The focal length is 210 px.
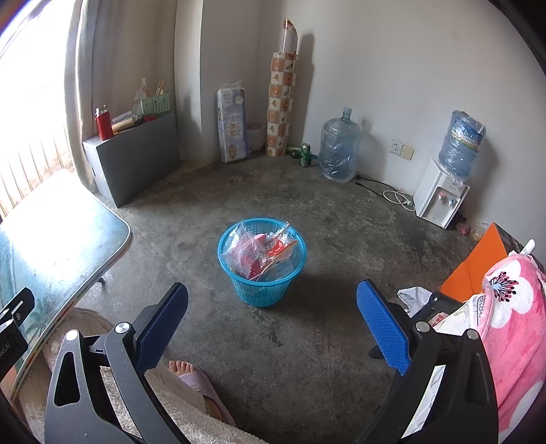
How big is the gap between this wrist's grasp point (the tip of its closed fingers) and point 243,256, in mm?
463

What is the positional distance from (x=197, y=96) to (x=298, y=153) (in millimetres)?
859

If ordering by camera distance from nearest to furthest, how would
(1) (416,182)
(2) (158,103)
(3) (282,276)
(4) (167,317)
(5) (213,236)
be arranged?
(4) (167,317) → (3) (282,276) → (5) (213,236) → (2) (158,103) → (1) (416,182)

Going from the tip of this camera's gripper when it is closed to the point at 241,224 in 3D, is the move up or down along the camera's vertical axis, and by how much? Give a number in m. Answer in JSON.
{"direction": "up", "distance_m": 0.042}

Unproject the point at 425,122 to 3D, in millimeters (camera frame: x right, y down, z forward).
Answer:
(1051, -706, 1009)

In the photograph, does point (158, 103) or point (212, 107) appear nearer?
point (158, 103)

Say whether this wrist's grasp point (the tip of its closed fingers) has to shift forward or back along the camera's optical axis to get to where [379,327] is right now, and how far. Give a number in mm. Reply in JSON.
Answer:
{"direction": "back", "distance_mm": 43}

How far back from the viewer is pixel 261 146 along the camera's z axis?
1.61m

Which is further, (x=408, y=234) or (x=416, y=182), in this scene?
(x=416, y=182)

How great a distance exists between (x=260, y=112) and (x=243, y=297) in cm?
146.1

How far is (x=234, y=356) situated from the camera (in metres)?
0.56

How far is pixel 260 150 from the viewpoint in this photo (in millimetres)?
1640

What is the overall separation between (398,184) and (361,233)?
72.0cm

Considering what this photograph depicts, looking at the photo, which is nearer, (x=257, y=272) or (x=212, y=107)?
(x=257, y=272)

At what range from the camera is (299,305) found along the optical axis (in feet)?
2.33

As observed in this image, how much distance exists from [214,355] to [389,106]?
166.4 centimetres

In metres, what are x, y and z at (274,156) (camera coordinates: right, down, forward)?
(0.029, -0.542, 1.576)

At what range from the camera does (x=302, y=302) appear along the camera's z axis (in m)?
0.72

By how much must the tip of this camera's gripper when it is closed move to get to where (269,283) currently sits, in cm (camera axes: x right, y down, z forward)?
(-0.5, 10.9, 39.1)

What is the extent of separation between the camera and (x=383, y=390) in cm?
46.0

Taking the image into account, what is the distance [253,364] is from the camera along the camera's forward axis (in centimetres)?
54.5

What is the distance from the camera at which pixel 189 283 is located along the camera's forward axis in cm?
74.2

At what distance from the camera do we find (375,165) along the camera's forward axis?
4.569ft

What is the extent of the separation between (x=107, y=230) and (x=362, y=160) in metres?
1.59

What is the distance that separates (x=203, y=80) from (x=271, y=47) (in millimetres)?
676

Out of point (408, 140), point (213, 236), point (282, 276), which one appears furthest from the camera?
point (408, 140)

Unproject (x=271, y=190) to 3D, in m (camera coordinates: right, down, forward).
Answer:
(0.006, -0.214, 1.226)
